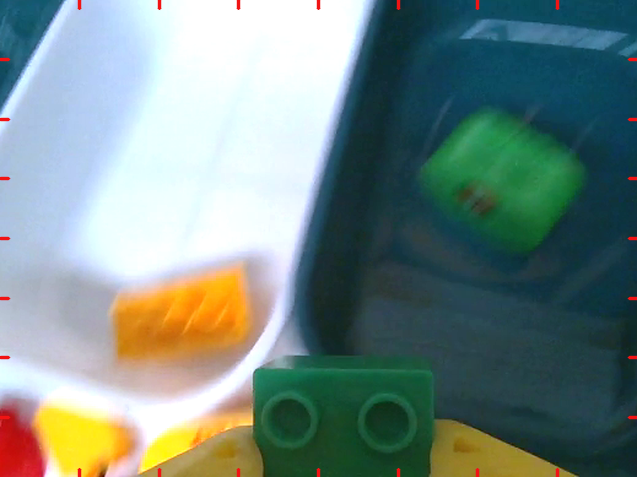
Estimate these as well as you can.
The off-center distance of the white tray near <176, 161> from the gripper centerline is 0.094 metres to the left.
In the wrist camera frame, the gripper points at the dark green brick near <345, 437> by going up.
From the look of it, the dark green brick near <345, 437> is 0.079 metres from the camera.
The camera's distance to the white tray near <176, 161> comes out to 0.281 metres.
